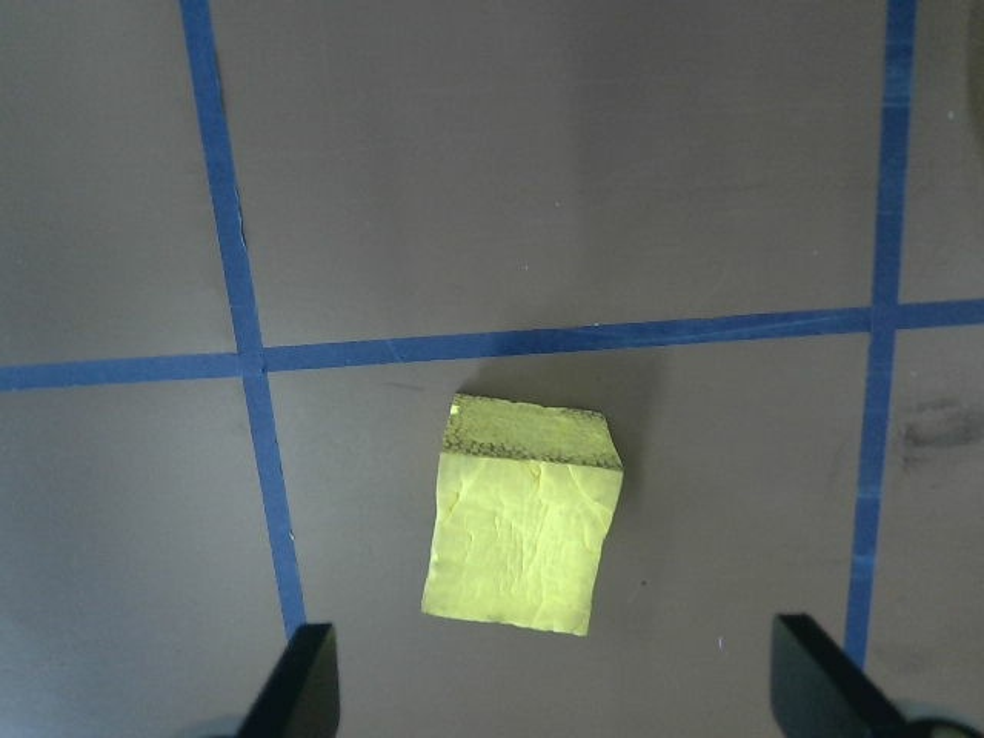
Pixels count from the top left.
From this photo, how wide is the cube (cm)? Answer in a sentence.

My estimate is 5.6 cm.

How far does the cube extend at its longest (cm)? Tell me briefly.

Roughly 8.2 cm at its longest.

I'd like the distance from the camera to the cube. Answer in cm. Answer in a sentence.

It's roughly 23.1 cm from the lens.

